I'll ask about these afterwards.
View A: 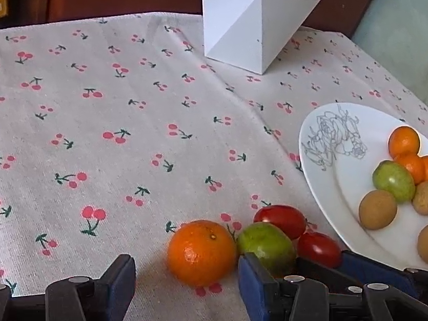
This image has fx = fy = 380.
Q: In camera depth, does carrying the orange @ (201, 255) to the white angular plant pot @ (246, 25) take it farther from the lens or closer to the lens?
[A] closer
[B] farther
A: B
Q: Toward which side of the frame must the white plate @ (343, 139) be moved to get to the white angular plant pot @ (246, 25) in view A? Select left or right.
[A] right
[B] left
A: B
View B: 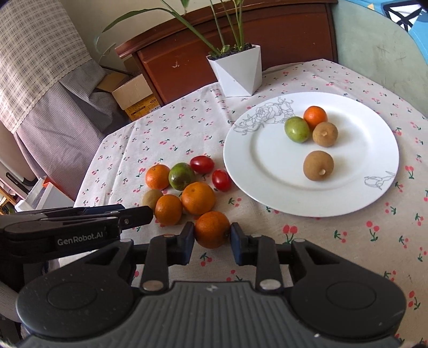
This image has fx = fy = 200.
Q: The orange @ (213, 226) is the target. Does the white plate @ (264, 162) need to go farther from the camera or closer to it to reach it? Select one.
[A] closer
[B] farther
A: A
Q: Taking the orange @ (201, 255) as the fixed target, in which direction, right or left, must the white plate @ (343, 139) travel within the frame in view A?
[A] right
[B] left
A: B
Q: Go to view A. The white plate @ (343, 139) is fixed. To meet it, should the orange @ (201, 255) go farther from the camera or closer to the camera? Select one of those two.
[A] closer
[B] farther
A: B
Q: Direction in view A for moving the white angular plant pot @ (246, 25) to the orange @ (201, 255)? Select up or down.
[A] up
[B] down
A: B
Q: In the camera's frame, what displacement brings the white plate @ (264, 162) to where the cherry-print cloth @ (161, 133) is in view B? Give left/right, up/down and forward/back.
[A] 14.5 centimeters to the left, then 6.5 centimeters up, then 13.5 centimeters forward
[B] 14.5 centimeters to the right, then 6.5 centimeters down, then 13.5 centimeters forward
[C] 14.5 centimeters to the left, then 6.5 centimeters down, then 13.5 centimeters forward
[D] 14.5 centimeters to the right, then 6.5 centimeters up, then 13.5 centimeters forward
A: A
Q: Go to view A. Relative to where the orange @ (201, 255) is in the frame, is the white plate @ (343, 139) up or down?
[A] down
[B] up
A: B
